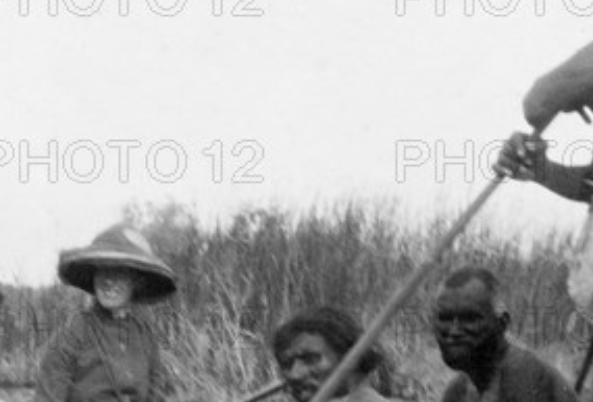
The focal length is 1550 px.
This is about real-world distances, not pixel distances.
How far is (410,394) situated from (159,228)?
2416mm

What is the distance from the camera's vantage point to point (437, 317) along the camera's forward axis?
434cm

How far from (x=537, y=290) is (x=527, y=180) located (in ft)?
21.0

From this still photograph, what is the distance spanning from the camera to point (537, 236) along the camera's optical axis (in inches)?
412

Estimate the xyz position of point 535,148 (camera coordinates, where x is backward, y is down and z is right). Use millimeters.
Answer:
(-3709, -122, 561)

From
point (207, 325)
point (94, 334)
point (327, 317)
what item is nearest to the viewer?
point (327, 317)

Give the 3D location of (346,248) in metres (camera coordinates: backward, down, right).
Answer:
(-9.87, 0.30, 0.31)

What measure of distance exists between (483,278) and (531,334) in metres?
5.82

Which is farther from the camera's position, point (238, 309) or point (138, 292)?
point (238, 309)

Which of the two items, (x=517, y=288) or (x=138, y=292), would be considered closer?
(x=138, y=292)

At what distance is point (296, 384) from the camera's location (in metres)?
3.62

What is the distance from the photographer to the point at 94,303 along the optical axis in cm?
515

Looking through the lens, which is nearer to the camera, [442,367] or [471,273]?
[471,273]

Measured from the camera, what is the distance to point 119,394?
5114mm

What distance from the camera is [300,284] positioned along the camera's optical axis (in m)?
9.72

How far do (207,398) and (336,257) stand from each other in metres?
1.22

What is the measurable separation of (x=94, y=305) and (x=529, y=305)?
5.40 meters

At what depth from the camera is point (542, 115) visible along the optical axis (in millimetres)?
3720

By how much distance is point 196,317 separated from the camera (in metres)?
9.78

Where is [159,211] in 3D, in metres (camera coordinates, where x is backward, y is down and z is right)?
(-10.36, 0.07, -0.92)

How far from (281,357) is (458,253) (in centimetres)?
656

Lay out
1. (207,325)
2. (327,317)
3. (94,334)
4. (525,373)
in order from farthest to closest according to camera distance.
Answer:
(207,325)
(94,334)
(525,373)
(327,317)

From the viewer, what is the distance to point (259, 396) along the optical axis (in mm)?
4929
